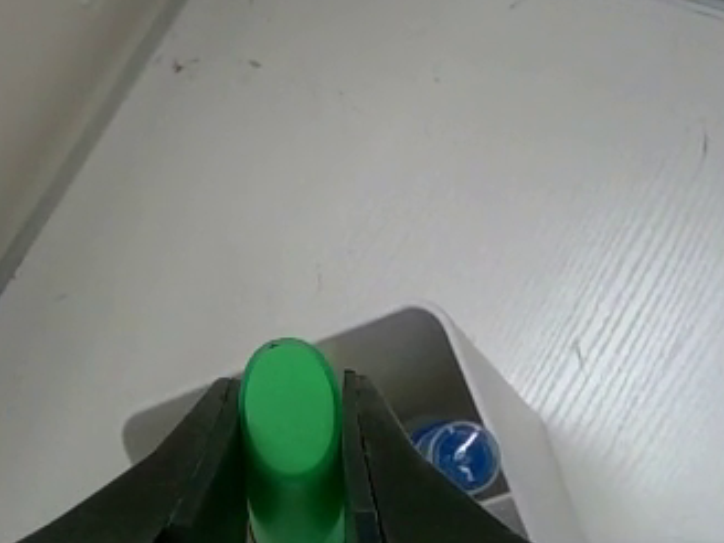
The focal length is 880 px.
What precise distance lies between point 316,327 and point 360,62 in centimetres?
12.8

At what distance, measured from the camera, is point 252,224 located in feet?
1.319

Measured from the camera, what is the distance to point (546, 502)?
24.9cm

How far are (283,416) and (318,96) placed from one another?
0.989 feet

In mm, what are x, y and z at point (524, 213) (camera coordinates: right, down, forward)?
(65, -23, 355)

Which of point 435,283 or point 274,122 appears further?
point 274,122

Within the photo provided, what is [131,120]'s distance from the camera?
44.9cm

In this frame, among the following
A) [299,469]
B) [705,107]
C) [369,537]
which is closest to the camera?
[369,537]

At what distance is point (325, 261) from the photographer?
1.252 ft

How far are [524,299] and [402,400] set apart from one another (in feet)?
0.395

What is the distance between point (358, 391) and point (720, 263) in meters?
0.229

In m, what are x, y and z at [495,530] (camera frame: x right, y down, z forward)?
(0.012, 0.024, 0.082)

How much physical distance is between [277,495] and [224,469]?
2.4 cm

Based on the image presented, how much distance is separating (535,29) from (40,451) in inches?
11.67

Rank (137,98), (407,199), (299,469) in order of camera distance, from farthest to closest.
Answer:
(137,98) → (407,199) → (299,469)

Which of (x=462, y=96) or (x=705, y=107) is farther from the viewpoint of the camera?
(x=462, y=96)

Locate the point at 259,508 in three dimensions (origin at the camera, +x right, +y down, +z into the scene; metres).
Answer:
(-0.015, 0.035, 0.129)

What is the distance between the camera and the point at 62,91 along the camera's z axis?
0.451 metres

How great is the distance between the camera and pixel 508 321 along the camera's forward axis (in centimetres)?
34.4

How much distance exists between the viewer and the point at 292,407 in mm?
129

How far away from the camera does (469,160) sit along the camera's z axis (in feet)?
1.222

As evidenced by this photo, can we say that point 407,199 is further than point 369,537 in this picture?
Yes

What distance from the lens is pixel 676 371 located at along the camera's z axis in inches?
12.41
